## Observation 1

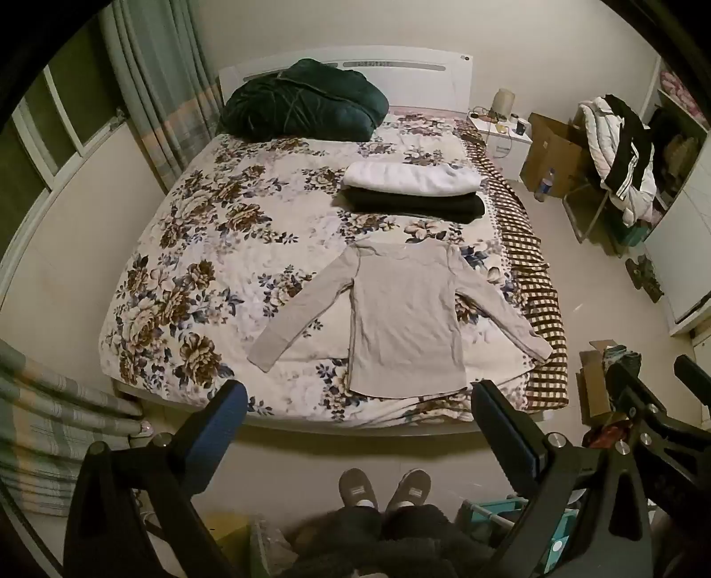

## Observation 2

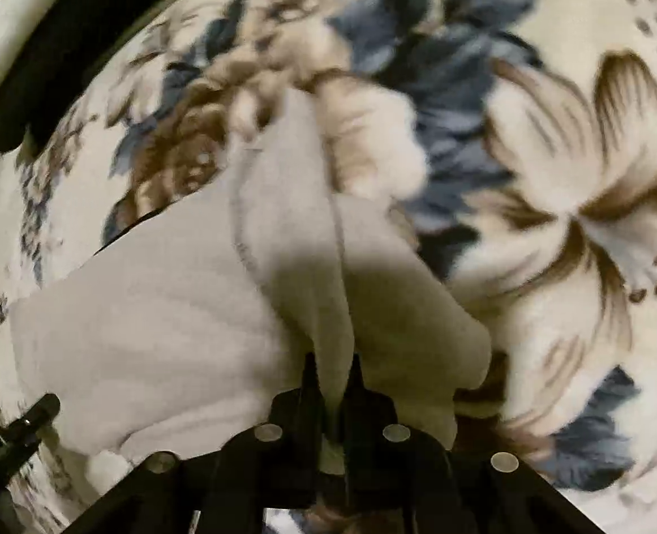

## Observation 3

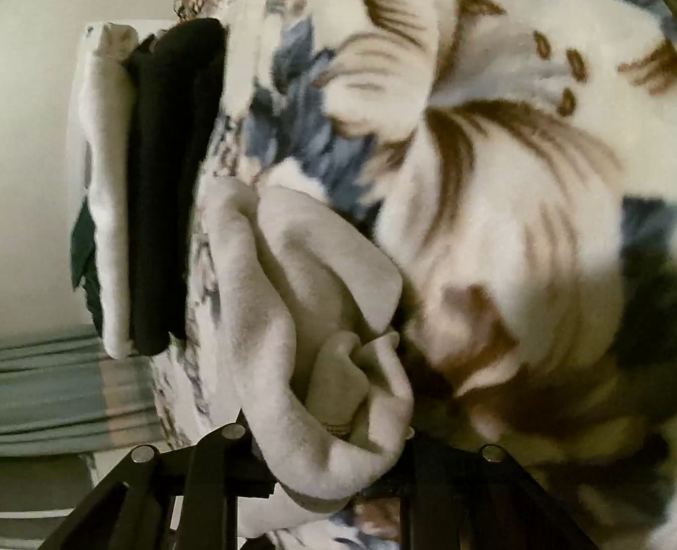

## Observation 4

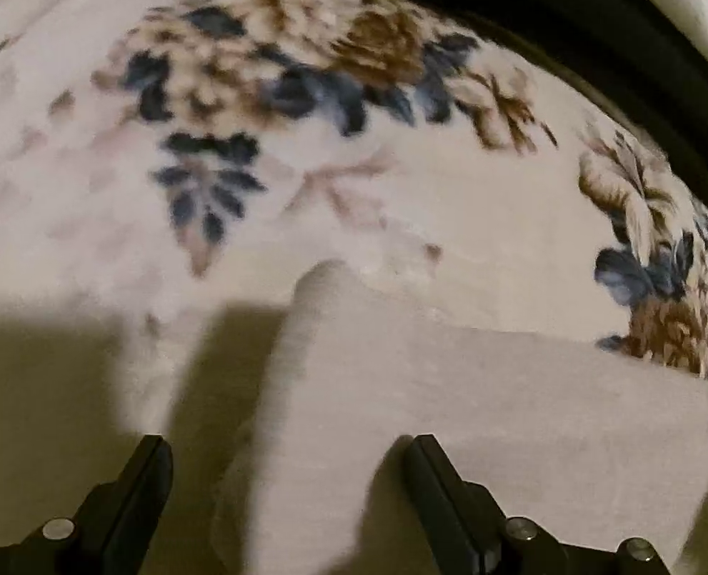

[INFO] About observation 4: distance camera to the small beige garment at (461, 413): 13cm
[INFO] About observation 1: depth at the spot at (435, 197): 86cm
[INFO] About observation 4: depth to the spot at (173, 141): 14cm
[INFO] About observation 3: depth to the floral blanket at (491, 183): 9cm
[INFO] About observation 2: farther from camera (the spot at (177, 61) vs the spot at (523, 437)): The spot at (177, 61)
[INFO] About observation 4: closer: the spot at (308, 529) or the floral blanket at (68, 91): The spot at (308, 529)
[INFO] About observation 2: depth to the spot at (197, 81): 19cm
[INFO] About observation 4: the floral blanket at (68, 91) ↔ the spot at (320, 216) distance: 11cm
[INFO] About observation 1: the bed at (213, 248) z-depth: 90cm
